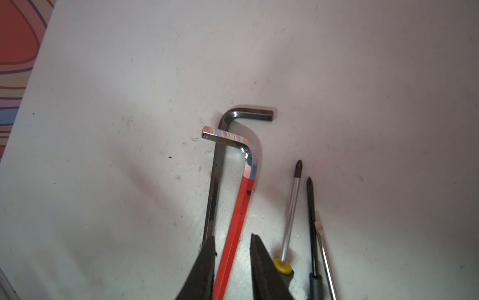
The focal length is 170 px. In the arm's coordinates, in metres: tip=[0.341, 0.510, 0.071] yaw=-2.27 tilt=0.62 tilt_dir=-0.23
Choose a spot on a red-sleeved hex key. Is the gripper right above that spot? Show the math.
Red-sleeved hex key: pixel (239, 207)
Spot straight below the gripper: (246, 217)
Offset right in the image ≈ -0.005 m
Offset up in the image ≈ 0.008 m
Image right, in the arm's axes = (cos(yaw), sin(yaw)) = (cos(-2.27), sin(-2.27)) = (-0.644, -0.765)
Image up, in the arm's axes = (-sin(yaw), cos(yaw)) = (0.765, -0.644)
Move = offset right × image right + offset up × image up = -0.005 × (-0.644, -0.765) + 0.008 × (0.765, -0.644) = (0.009, -0.001) m
Goal = tip + move = (0.341, 0.510) + (0.009, -0.001) = (0.350, 0.509) m
Length of the move = √(0.009² + (-0.001)²) = 0.009 m
Lined up (within 0.02 m)? 0.009 < 0.02, so yes
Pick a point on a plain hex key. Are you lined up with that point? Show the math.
Plain hex key: pixel (214, 197)
Spot straight below the gripper: (246, 217)
Offset right in the image ≈ -0.029 m
Offset up in the image ≈ 0.014 m
Image right, in the arm's axes = (cos(yaw), sin(yaw)) = (cos(-2.27), sin(-2.27)) = (-0.644, -0.765)
Image up, in the arm's axes = (-sin(yaw), cos(yaw)) = (0.765, -0.644)
Move = offset right × image right + offset up × image up = -0.029 × (-0.644, -0.765) + 0.014 × (0.765, -0.644) = (0.029, 0.013) m
Goal = tip + move = (0.341, 0.510) + (0.029, 0.013) = (0.370, 0.523) m
Length of the move = √(0.029² + 0.013²) = 0.032 m
Lined up (within 0.02 m)? 0.032 ≥ 0.02, so no
